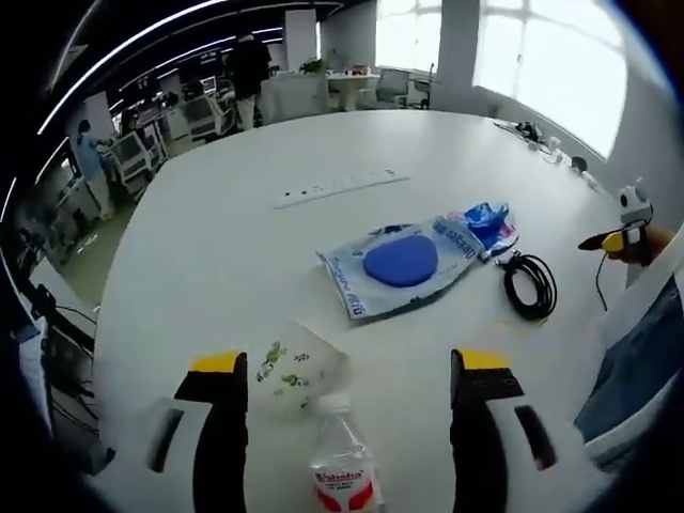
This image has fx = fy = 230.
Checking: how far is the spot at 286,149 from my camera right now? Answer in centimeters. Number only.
57.8
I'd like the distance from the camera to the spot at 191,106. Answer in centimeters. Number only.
159.0
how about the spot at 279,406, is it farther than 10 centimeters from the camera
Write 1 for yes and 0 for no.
1
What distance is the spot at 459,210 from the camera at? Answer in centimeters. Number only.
39.3
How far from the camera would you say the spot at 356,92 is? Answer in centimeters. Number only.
259.2
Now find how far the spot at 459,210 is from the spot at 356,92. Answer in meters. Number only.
3.107
